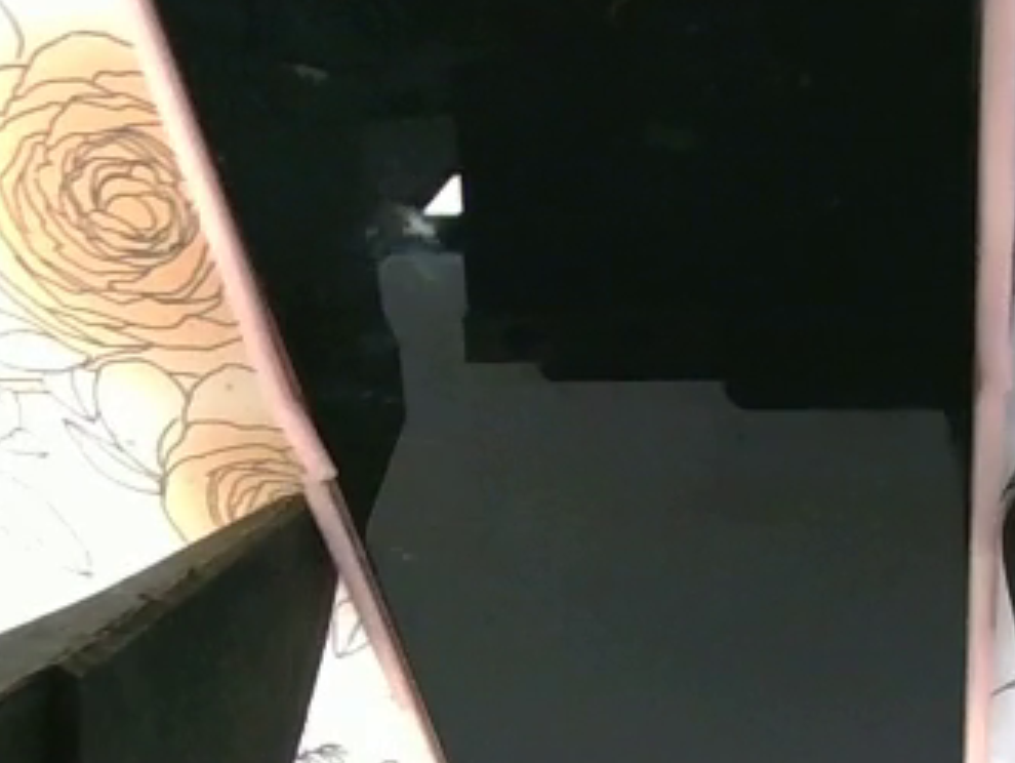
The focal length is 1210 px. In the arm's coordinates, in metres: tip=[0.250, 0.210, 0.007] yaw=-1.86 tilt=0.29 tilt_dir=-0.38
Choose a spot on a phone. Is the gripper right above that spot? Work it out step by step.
Phone: at (604, 296)
Where the gripper would land: (659, 523)
Offset right in the image ≈ -0.005 m
Offset up in the image ≈ 0.038 m
Image right, in the arm's axes = (cos(yaw), sin(yaw)) = (cos(-1.86), sin(-1.86)) = (-0.285, -0.958)
Image up, in the arm's axes = (-sin(yaw), cos(yaw)) = (0.958, -0.285)
Move = offset right · image right + offset up · image up = -0.005 · (-0.285, -0.958) + 0.038 · (0.958, -0.285) = (0.038, -0.006) m
New position = tip + move = (0.250, 0.210) + (0.038, -0.006) = (0.288, 0.204) m
Distance to move = √(0.038² + (-0.006)²) = 0.038 m
Lined up (within 0.02 m)? 0.038 ≥ 0.02, so no
